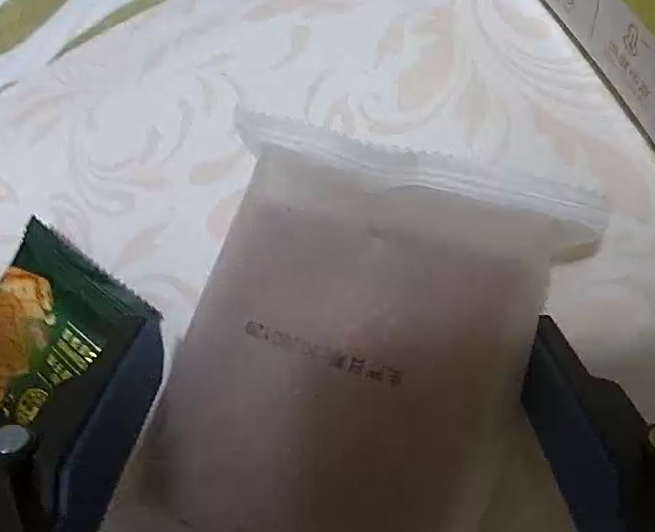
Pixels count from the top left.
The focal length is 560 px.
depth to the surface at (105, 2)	16.6in
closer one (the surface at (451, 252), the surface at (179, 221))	The surface at (451, 252)
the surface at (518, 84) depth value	5.2in
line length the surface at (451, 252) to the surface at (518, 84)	2.1in
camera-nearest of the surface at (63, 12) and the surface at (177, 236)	The surface at (177, 236)
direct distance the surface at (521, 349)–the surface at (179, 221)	3.4in
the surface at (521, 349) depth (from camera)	4.1in
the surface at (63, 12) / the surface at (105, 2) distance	2.1in
